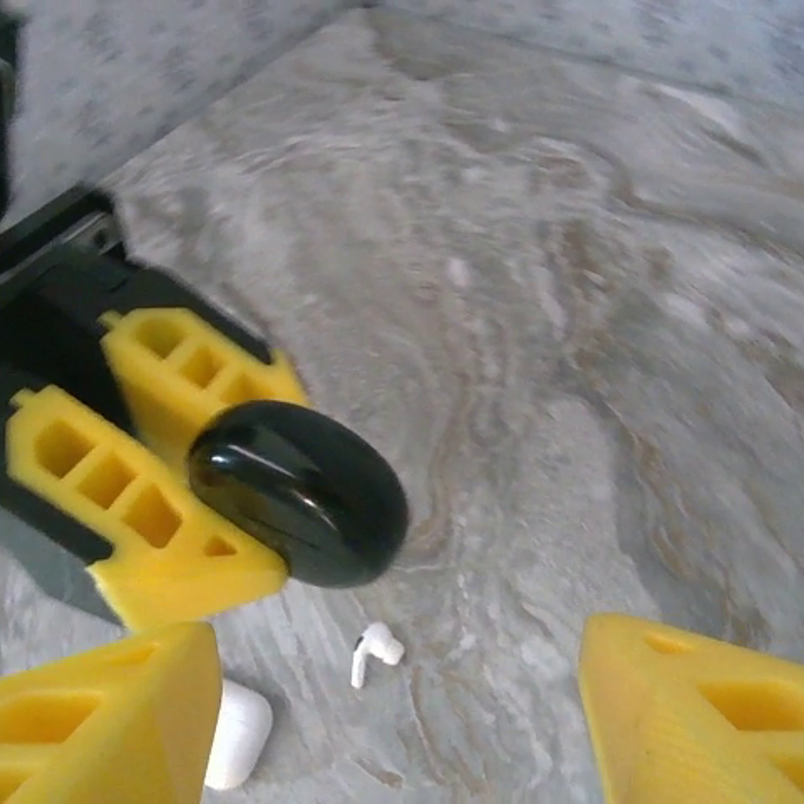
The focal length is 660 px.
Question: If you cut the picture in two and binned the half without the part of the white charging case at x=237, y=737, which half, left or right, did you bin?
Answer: right

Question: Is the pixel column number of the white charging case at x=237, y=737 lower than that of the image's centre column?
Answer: yes

